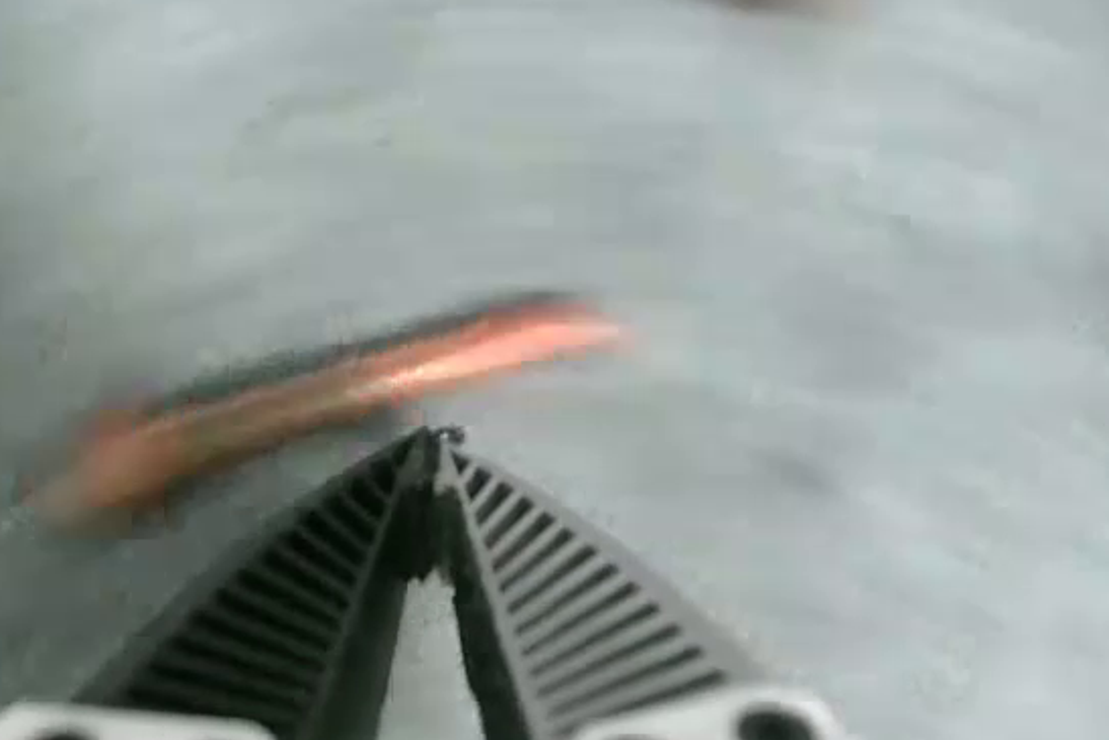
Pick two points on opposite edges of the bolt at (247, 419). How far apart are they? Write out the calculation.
True size ~ 8.6 cm
Edge pixels: (40, 489), (584, 307)
Size in pixels = sqrt((584 - 40)**2 + (489 - 307)**2) = 574 px
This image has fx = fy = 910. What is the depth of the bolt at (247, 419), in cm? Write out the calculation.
Depth = focal length * true size / size in pixels = 910 * 8.6 / 574 = 13.6 cm
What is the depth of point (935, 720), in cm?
12.6
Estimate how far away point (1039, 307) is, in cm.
12.8
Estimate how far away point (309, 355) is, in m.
0.14
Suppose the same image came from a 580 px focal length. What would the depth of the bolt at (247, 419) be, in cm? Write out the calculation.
Depth = focal length * true size / size in pixels = 580 * 8.6 / 574 = 8.7 cm
